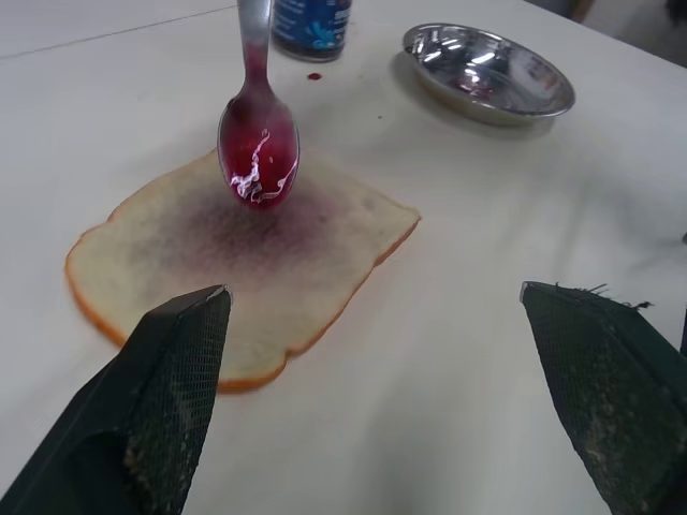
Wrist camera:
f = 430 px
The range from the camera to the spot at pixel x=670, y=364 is 2.4 in.
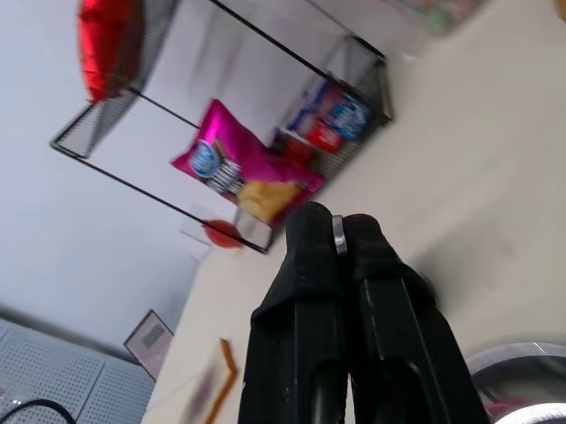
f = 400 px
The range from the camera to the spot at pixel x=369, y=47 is 22.2 in.
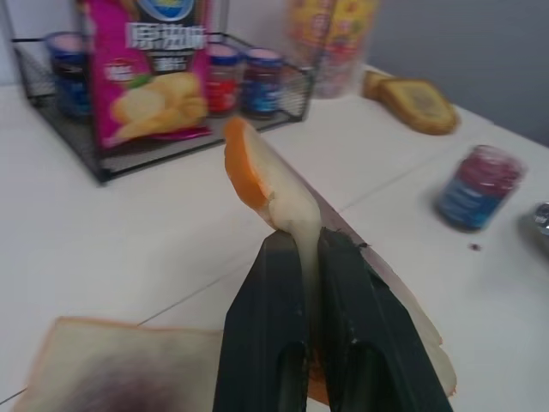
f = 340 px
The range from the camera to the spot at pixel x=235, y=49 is 17.1 in.
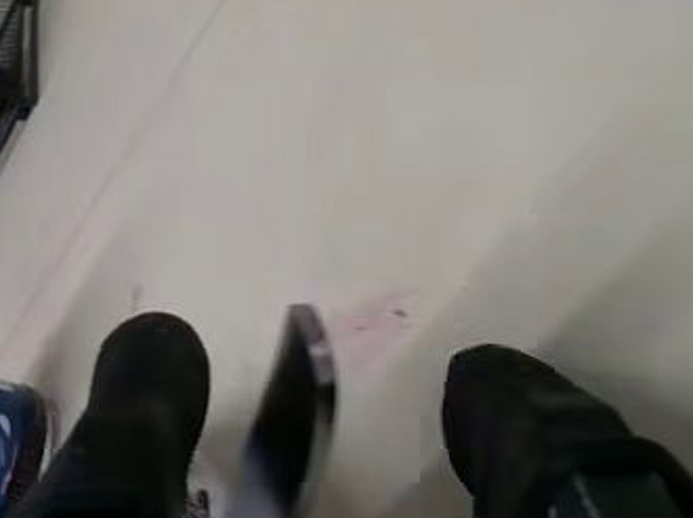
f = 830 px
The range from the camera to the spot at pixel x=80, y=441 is 2.9 in.
